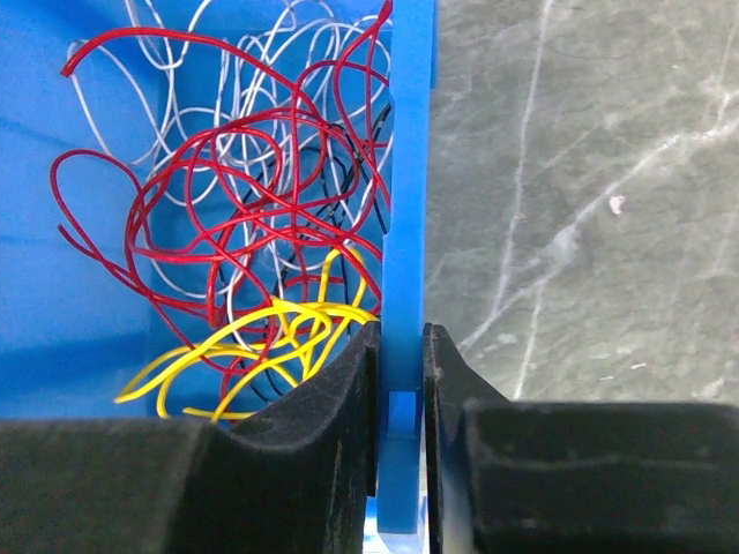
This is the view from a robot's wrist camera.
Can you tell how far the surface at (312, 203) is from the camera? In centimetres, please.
Roughly 21.6 cm from the viewpoint.
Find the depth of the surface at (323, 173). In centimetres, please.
It's roughly 23.8 cm from the lens.
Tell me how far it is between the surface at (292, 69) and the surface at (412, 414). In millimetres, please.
~180 mm
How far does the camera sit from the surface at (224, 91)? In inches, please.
Depth: 9.5 in.
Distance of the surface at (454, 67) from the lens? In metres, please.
Looks like 0.248 m.
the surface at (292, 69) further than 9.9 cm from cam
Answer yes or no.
Yes.
